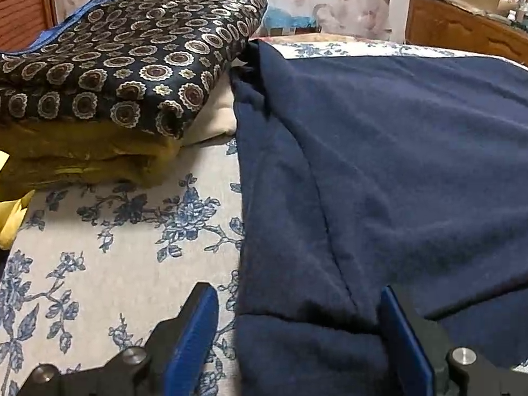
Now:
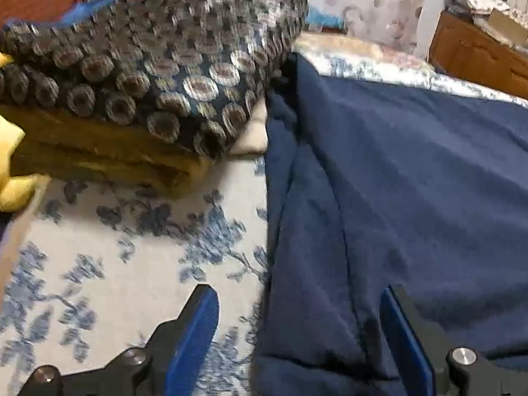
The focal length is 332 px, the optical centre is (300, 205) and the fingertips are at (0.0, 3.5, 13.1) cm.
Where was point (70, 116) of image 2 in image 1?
[40, 123]
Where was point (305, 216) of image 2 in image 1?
[276, 178]
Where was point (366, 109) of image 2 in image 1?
[333, 80]
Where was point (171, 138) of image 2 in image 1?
[133, 123]
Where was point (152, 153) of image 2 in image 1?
[121, 145]
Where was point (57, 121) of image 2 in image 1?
[31, 132]
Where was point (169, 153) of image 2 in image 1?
[137, 141]
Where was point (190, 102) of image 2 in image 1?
[146, 85]
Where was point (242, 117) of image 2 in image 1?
[200, 93]
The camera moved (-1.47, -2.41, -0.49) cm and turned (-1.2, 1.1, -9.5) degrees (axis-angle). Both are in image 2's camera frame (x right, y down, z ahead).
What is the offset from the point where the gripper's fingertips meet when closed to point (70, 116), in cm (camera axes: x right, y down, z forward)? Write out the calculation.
Same point in image 1: (40, 123)
Lens distortion: too large to triangulate
Estimated depth ≈ 13.8 cm
Right of the camera ≈ -12.1 cm
Down from the camera ≈ -4.6 cm
Offset = (right, down, depth) - fingertips = (-12.1, -4.6, 13.8) - (0.0, 3.5, 13.1) = (-12.1, -8.1, 0.7) cm
Between the fingers? no
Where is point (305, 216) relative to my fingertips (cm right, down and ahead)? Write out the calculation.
Same point in image 1: (276, 178)
Lens distortion: small
With the camera's turn undone = (276, 178) rotated by (1.2, -1.1, 9.5) degrees = (275, 167)
Shift in y = 167 - 216 = -49 px
Pixels from centre = 167 - 205 = -38 px
Depth = (focal length · move down - pixels from centre · move ahead) / shift = (332 · (-2.41) - (-38) · (-0.49)) / (-49) = (-800.12 - 18.62) / (-49) = -818.74 / (-49) = 16.7 cm
Right of the camera = (x - centre x) · depth / focal length = (305 - 300) · 16.7 / 332 = 0.3 cm
Down from the camera = (y - centre y) · depth / focal length = (216 - 205) · 16.7 / 332 = 0.6 cm
Offset = (right, down, depth) - fingertips = (0.3, 0.6, 16.7) - (0.0, 3.5, 13.1) = (0.3, -2.9, 3.6) cm
Between the fingers? no
